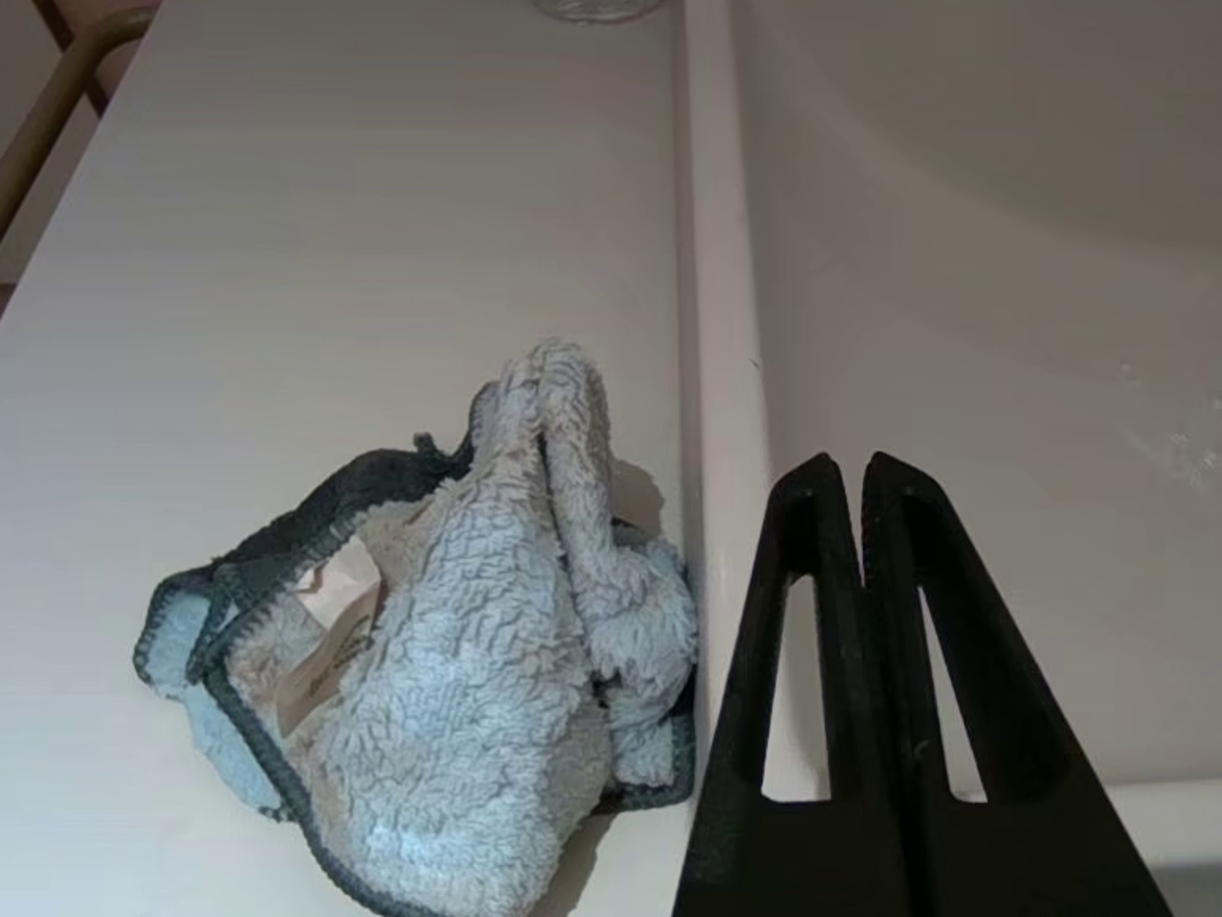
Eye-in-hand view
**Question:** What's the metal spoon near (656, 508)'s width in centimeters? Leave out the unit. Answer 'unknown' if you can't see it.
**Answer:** unknown

